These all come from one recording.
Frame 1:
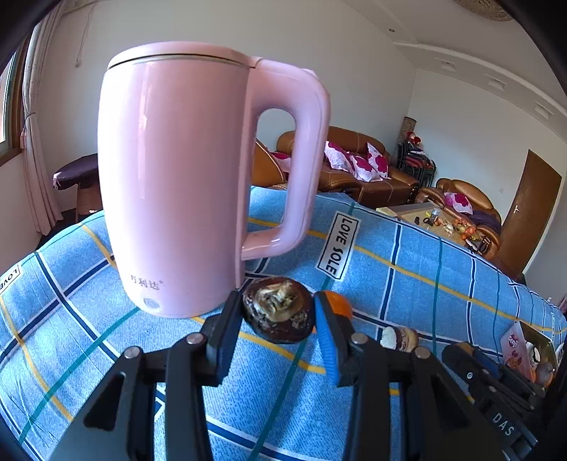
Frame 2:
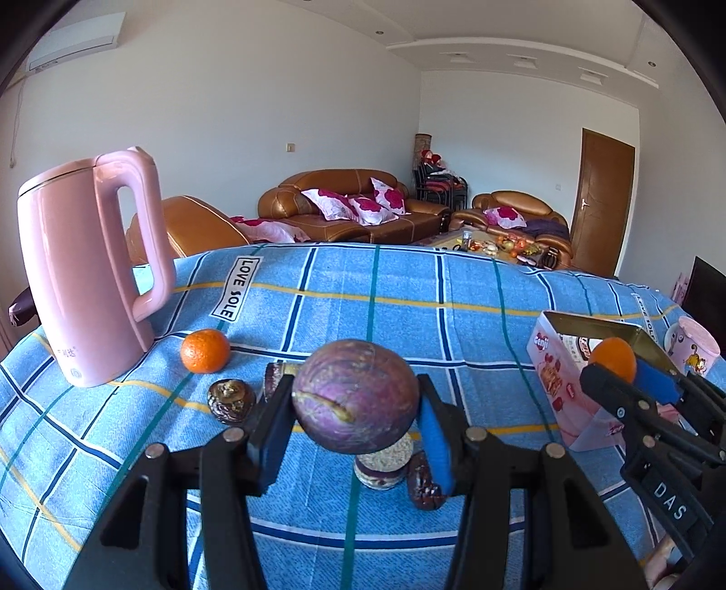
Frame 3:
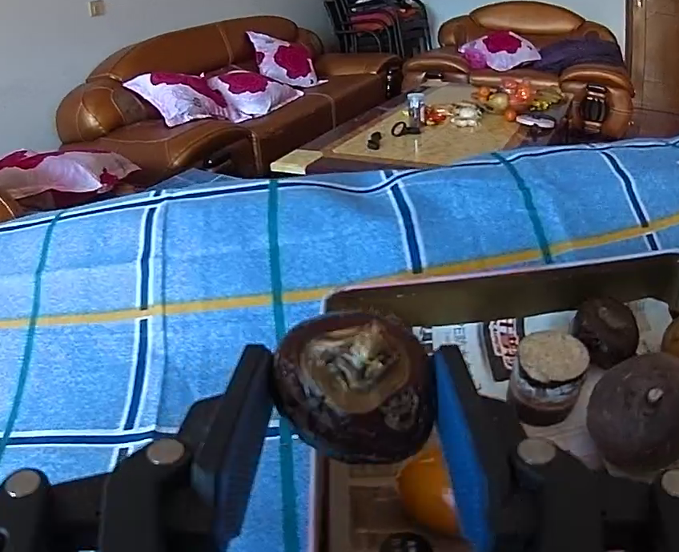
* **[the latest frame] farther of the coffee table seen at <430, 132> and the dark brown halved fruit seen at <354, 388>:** the coffee table
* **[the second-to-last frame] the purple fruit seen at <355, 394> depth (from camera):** 86 mm
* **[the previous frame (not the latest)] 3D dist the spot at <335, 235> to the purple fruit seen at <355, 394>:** 1889 mm
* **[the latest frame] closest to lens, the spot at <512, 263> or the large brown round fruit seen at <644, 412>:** the large brown round fruit seen at <644, 412>
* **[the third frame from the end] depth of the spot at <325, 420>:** 117 mm
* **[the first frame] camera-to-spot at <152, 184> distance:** 113 mm
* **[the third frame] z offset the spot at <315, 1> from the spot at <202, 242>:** 3482 mm
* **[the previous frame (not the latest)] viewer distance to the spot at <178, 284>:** 317 mm
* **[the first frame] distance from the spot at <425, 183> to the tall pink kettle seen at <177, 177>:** 4206 mm
